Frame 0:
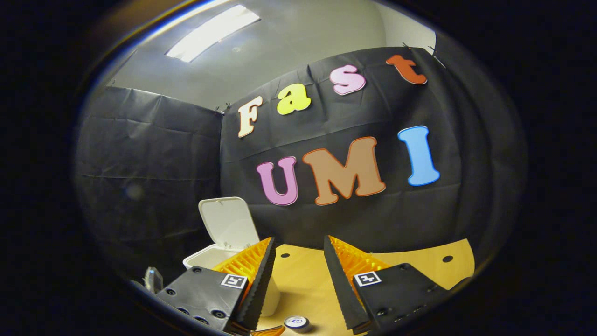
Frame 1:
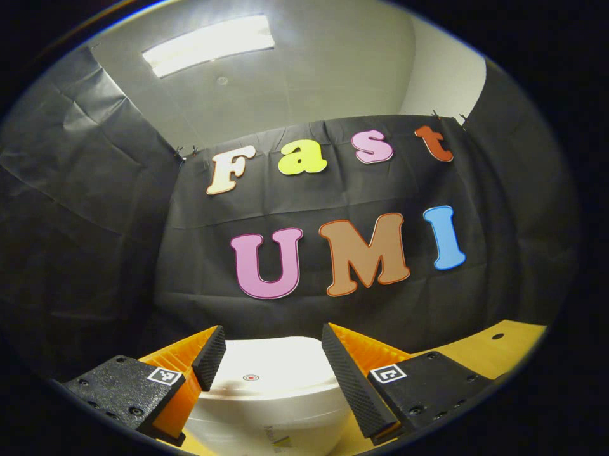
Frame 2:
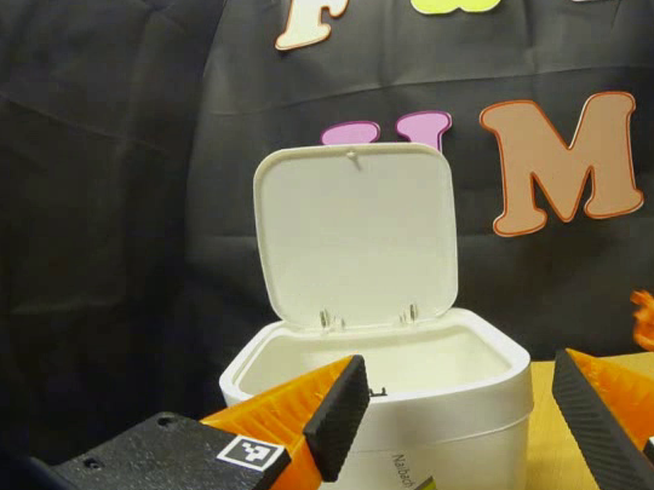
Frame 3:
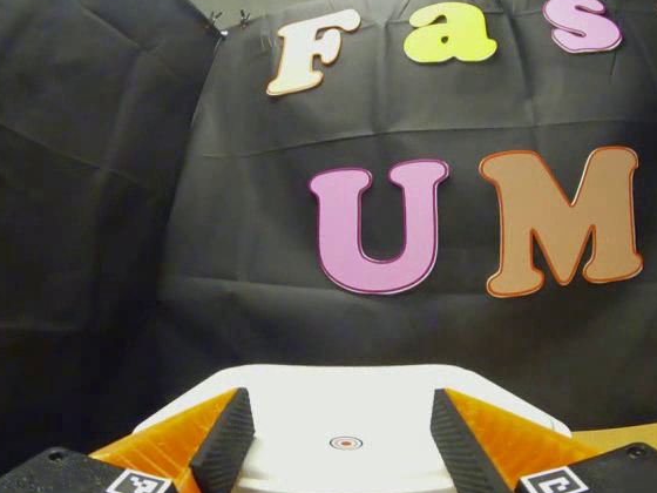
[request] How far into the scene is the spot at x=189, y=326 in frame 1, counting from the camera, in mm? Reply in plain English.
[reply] Estimated at 669 mm.
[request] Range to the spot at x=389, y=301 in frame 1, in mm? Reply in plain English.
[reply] 636 mm from the camera.
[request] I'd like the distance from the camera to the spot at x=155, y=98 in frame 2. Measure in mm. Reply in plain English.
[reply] Estimated at 824 mm.
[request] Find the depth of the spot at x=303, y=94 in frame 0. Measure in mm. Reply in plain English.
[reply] 790 mm from the camera.
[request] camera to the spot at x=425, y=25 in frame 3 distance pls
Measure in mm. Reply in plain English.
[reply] The spot at x=425, y=25 in frame 3 sits about 726 mm away.
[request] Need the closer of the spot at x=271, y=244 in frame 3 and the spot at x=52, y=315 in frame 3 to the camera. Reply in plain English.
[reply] That would be the spot at x=52, y=315 in frame 3.
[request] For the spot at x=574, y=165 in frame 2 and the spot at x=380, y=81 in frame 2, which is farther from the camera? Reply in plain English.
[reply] I think the spot at x=380, y=81 in frame 2.
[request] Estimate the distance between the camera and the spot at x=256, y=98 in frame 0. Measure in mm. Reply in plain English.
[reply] I'd estimate 977 mm.
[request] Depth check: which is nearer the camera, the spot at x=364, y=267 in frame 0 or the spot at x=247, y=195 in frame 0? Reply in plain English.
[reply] The spot at x=364, y=267 in frame 0 is closer.
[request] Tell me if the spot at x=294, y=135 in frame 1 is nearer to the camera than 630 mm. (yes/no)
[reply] No.
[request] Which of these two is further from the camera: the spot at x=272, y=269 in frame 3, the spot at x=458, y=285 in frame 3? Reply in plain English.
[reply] The spot at x=272, y=269 in frame 3 is farther.
